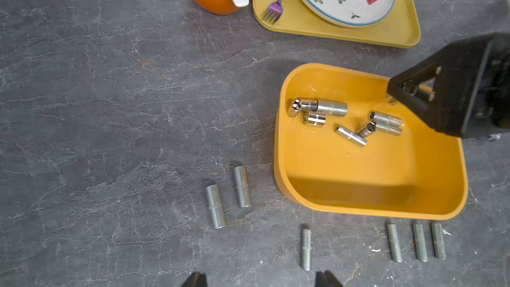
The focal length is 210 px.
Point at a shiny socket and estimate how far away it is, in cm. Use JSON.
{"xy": [344, 132], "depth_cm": 30.2}
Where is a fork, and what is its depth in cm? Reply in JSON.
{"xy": [273, 12], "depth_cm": 33.1}
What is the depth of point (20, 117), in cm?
23.8
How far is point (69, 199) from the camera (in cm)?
23.0
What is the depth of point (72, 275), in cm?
21.6
